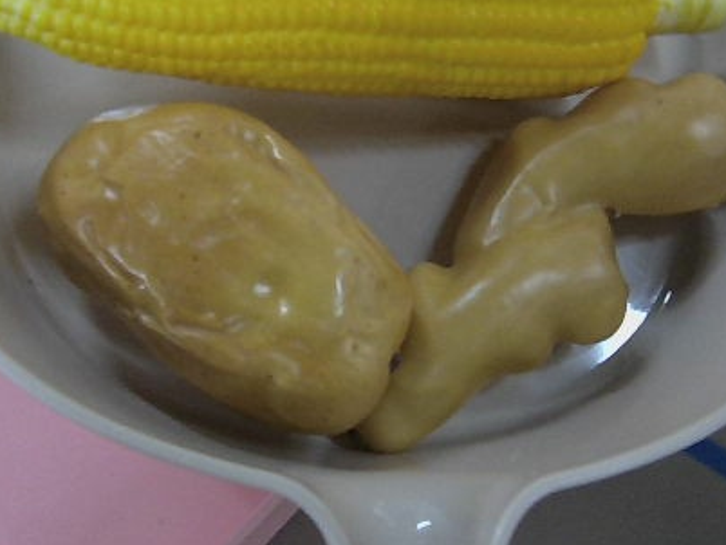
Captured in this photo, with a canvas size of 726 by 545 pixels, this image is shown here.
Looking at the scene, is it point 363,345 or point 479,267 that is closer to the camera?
point 363,345

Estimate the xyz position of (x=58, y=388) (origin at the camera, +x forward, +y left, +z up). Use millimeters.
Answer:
(153, 55, -21)

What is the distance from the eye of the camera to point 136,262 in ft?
0.536

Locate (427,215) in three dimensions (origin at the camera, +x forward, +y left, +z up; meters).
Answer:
(0.216, -0.016, 0.015)

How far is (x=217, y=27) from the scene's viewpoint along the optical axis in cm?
16.7

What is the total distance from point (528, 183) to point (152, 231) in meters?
0.086

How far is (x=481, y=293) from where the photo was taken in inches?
7.36

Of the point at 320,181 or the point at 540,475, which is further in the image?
the point at 320,181

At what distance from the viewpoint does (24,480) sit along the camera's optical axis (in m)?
0.360

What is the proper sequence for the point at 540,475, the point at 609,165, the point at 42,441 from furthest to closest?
the point at 42,441 → the point at 609,165 → the point at 540,475

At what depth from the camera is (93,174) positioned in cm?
16.7

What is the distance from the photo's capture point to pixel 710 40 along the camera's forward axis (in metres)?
0.223

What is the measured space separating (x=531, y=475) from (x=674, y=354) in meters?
0.066

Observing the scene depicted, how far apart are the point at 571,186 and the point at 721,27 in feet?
0.220

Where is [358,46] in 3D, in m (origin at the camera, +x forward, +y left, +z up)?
(0.177, 0.001, 0.048)

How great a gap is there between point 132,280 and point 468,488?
75 mm

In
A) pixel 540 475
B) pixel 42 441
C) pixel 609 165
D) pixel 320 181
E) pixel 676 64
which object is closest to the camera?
pixel 540 475

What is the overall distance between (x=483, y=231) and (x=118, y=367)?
87 mm

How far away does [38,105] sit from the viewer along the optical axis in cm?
19.8

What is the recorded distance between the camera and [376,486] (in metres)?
0.153

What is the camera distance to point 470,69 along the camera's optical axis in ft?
0.618

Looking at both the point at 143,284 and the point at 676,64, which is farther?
the point at 676,64

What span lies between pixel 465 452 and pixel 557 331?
35mm
